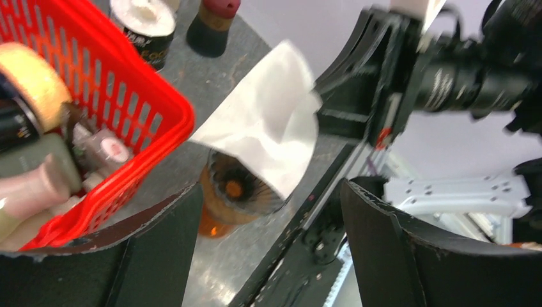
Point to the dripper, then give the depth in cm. 240,185, 38.6cm
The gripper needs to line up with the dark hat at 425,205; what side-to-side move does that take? I'd need a view that shows the dark hat, and this one doesn't.
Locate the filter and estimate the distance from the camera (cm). 264,132, 23.8cm
